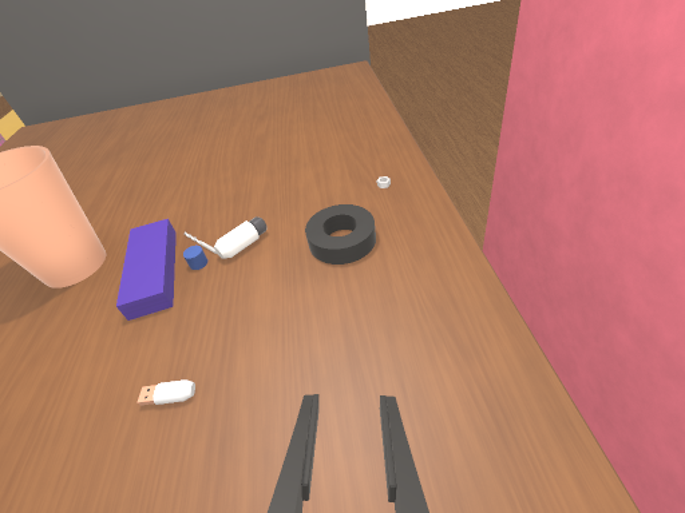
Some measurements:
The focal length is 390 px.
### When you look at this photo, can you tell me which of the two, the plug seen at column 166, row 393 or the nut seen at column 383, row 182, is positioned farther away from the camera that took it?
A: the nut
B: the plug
A

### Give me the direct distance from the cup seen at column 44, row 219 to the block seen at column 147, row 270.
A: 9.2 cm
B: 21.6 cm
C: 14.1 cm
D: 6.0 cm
A

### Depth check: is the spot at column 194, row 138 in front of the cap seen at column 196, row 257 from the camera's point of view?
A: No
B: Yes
A

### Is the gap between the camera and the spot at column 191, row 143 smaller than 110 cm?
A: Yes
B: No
A

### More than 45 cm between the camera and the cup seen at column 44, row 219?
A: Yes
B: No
B

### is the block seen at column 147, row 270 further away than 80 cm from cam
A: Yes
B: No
B

